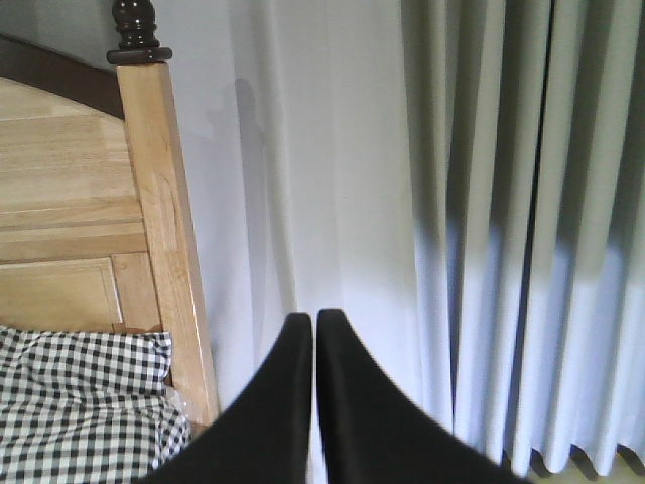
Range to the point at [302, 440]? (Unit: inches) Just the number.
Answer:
2.8
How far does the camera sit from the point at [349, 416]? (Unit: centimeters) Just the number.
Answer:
7.5
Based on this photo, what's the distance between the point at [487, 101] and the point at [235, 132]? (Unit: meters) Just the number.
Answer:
0.467
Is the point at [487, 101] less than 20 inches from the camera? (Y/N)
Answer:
N
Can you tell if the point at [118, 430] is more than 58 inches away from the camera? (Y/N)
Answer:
N
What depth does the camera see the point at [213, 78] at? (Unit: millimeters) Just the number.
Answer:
866
